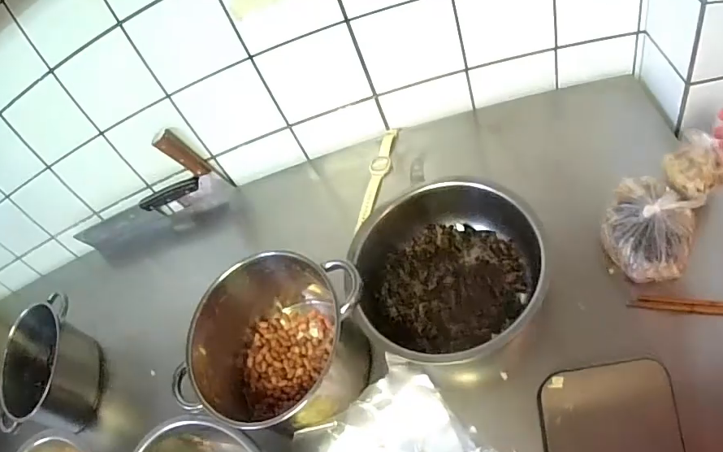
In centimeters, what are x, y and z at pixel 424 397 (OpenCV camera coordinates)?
(6.6, 19.7, 54.7)

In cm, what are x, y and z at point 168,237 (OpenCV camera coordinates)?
(-39.4, 1.7, 95.3)

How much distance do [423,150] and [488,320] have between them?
362mm

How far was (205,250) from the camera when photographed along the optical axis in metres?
0.941

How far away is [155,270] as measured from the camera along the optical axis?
93.3 cm

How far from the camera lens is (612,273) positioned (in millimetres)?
576

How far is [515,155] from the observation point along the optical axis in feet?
2.631

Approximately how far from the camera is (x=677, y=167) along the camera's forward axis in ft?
1.813

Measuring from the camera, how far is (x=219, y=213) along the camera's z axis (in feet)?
3.065

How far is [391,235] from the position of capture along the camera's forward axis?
69.4 centimetres

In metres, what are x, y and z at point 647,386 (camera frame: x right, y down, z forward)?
(0.310, 0.180, 0.464)

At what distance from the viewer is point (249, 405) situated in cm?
63.5

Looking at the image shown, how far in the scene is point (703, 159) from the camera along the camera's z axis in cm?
51.0
